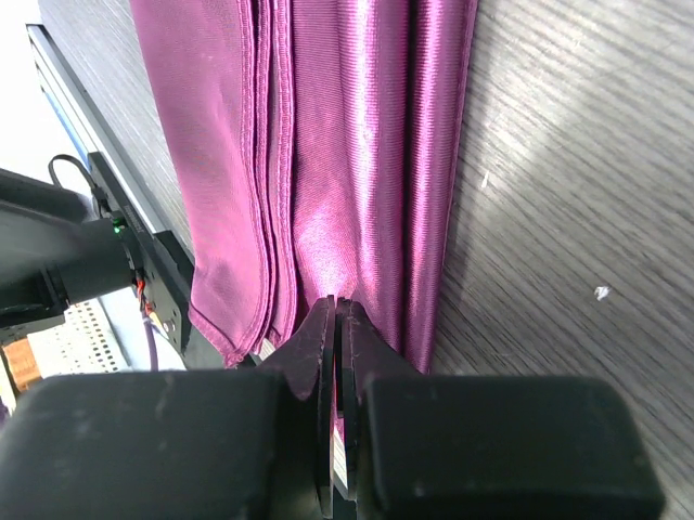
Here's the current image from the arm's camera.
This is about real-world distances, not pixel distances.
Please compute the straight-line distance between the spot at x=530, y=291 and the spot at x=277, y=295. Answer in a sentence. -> The actual distance between the spot at x=530, y=291 and the spot at x=277, y=295 is close to 11.9 cm.
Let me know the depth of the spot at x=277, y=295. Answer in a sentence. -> The depth of the spot at x=277, y=295 is 19.0 cm.
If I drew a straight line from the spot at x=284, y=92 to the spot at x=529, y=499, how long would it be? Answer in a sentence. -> As the crow flies, the spot at x=284, y=92 to the spot at x=529, y=499 is 13.7 cm.
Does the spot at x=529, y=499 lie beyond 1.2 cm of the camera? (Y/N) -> Y.
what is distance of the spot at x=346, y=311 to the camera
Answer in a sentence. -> Measured from the camera, the spot at x=346, y=311 is 13.4 cm away.
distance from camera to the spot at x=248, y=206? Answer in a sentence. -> The depth of the spot at x=248, y=206 is 18.4 cm.
